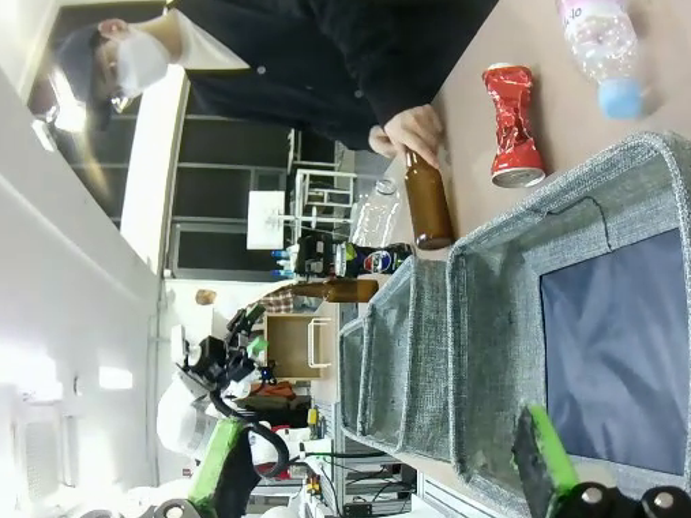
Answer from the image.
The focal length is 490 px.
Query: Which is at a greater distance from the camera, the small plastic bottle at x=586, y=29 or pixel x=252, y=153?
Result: pixel x=252, y=153
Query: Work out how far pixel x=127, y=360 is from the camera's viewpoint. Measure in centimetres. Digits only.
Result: 417.0
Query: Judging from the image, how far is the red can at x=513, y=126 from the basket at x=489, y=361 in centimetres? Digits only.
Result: 22.7
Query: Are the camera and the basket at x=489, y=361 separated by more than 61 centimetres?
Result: No.
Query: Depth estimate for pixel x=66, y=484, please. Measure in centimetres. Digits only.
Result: 268.0
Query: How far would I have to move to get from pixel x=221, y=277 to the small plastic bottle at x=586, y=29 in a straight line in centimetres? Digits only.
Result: 540.6
